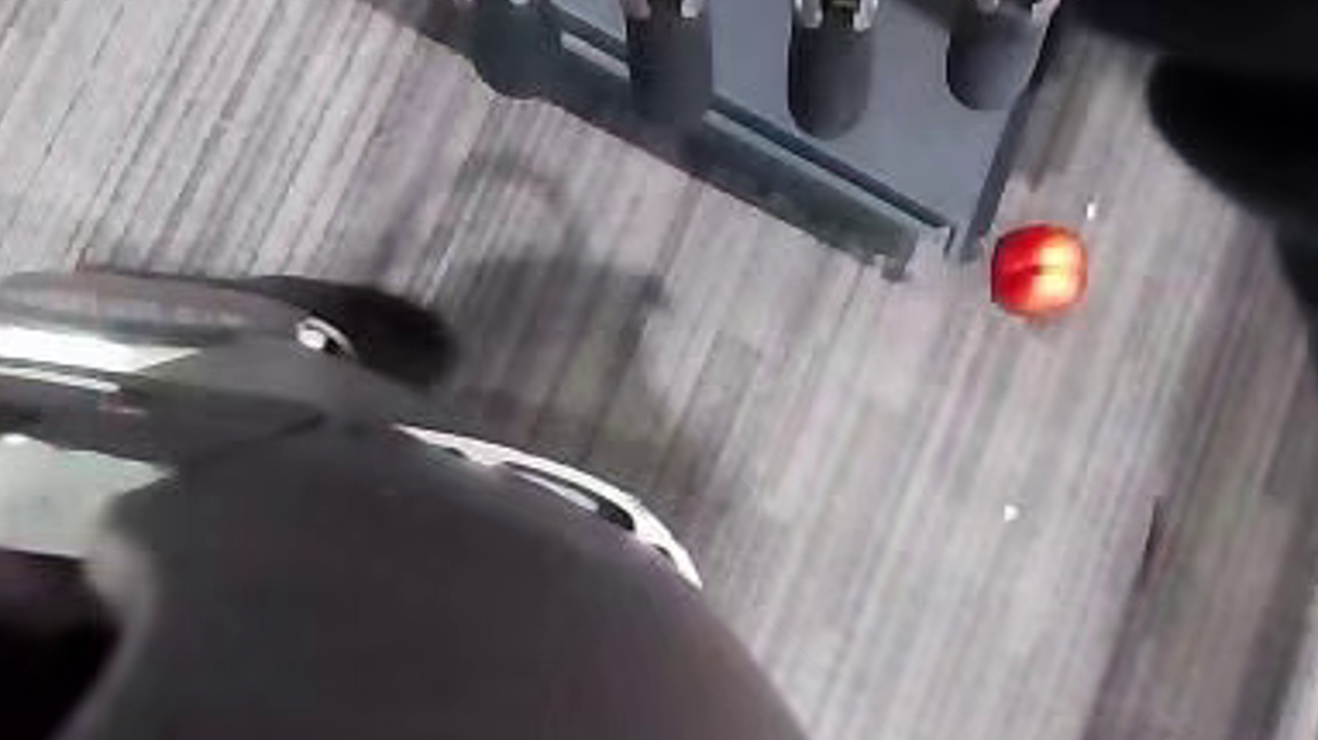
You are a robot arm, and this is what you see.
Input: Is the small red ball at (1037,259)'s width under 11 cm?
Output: yes
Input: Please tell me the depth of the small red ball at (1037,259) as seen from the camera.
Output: Its depth is about 651 mm.
